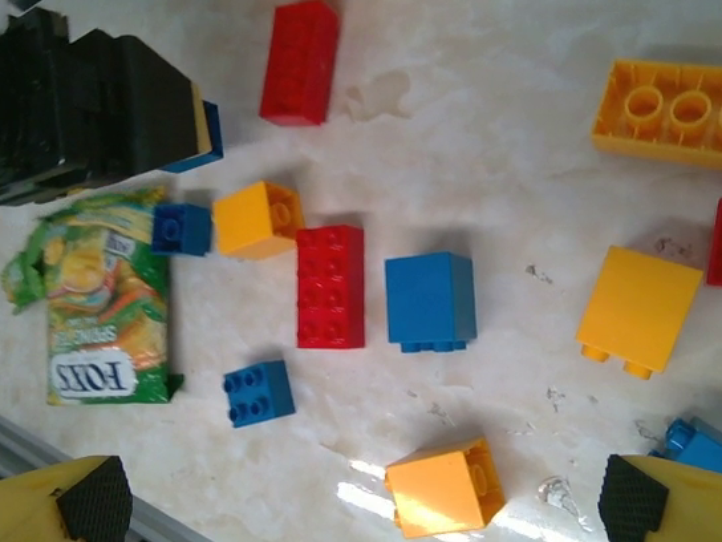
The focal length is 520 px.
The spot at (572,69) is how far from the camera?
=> 235 millimetres
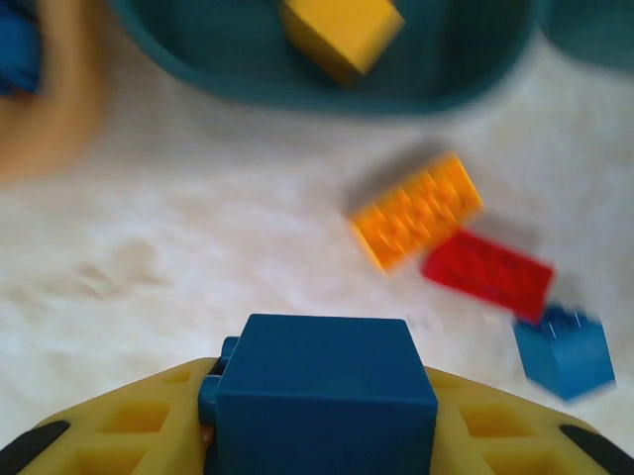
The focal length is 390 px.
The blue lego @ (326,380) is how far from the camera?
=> 70 millimetres
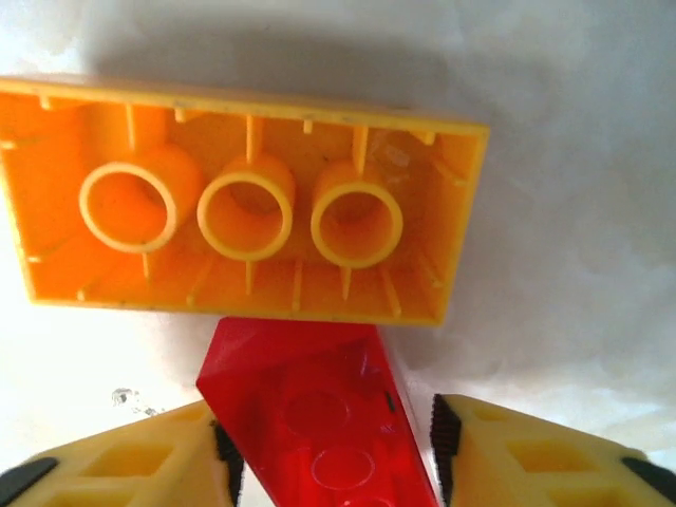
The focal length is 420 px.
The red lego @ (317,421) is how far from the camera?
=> 76 millimetres
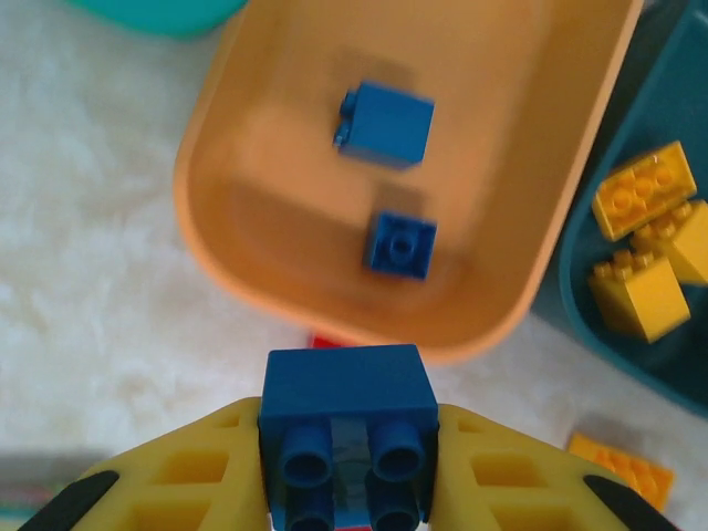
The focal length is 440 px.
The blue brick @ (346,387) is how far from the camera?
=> 77 millimetres
